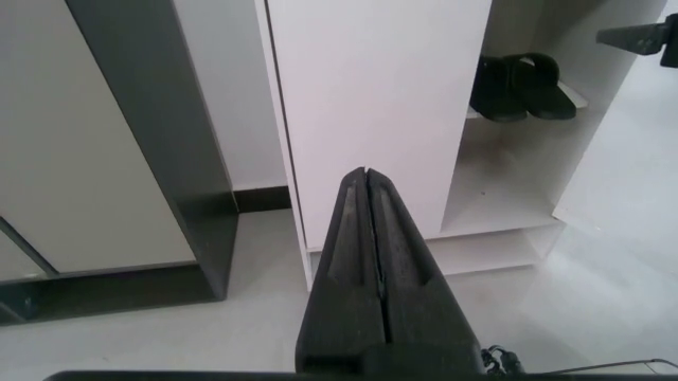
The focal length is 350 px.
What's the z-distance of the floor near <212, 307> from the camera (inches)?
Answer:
27.6 inches.
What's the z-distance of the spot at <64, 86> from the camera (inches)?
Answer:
15.1 inches.
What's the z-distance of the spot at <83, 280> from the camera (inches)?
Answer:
27.7 inches.
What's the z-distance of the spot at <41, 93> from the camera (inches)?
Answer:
15.1 inches.
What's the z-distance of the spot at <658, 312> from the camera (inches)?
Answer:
26.1 inches.
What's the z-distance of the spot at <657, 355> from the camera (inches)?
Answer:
24.1 inches.
